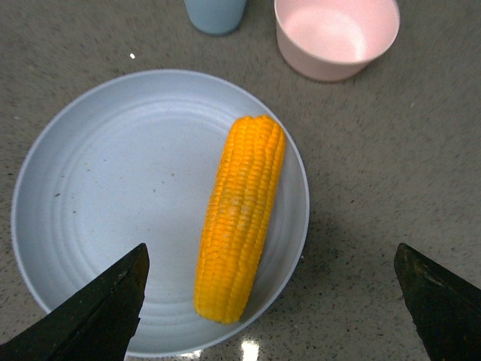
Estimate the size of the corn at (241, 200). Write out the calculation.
Actual size ≈ 14.7 cm
Endpoints: (213, 320), (261, 116)
Size in pixels = sqrt((261 - 213)^2 + (320 - 116)^2) = 210 px
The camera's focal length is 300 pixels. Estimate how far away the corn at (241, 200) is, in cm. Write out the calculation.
Depth = focal length * actual size / size in pixels = 300 * 14.7 / 210 = 21.0 cm
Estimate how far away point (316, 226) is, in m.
0.261
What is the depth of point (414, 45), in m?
0.328
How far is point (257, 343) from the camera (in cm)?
23.2
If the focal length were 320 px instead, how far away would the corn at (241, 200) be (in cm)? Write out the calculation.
Depth = focal length * actual size / size in pixels = 320 * 14.7 / 210 = 22.4 cm
